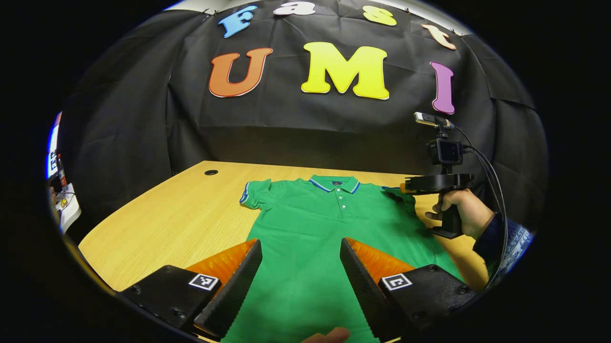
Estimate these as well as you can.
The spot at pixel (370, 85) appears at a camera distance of 44.8 centimeters.
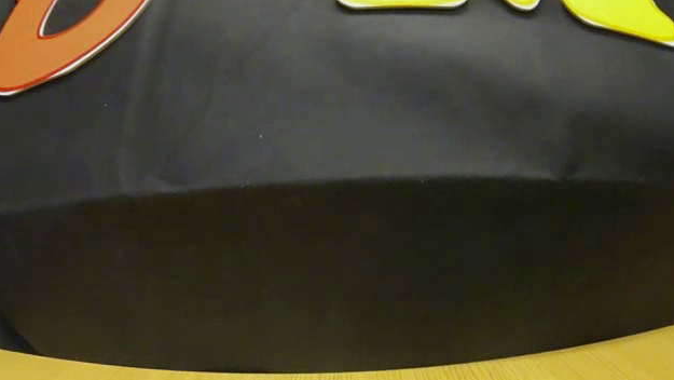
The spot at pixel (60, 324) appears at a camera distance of 23.5 centimeters.
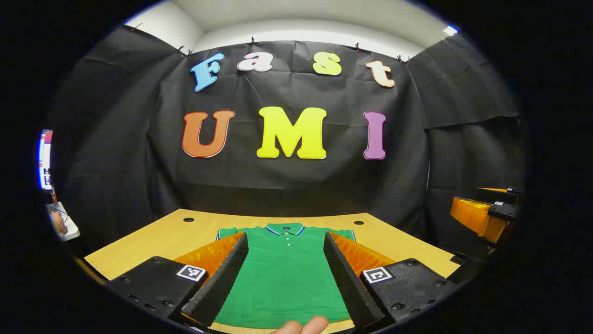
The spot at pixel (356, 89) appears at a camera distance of 66.1 centimeters.
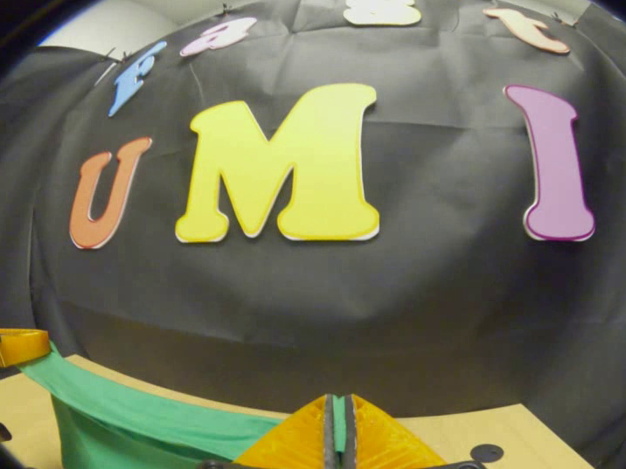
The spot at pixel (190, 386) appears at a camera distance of 43.5 centimeters.
